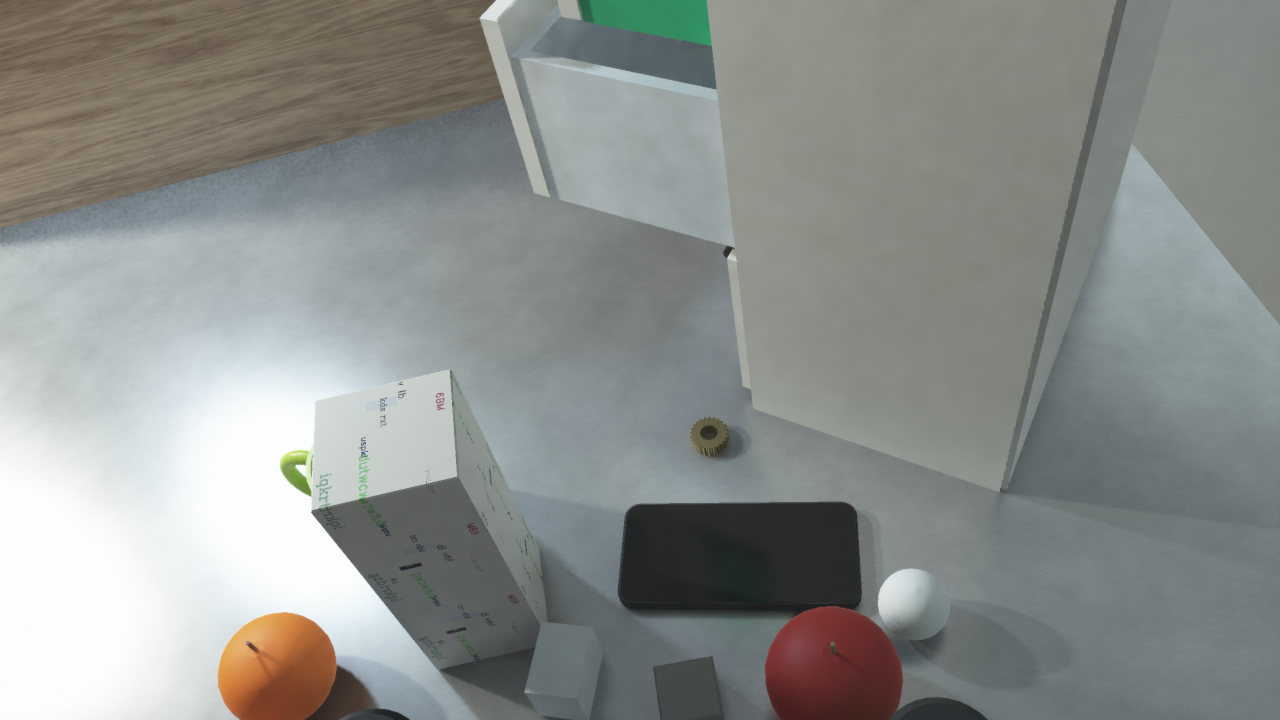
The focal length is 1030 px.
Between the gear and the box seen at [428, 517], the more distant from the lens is the gear.
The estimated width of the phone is 2.7 in.
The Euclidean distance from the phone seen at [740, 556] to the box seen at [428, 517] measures 8.6 in.
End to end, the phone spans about 5.8 in.
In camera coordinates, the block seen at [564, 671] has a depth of 22.7 in.
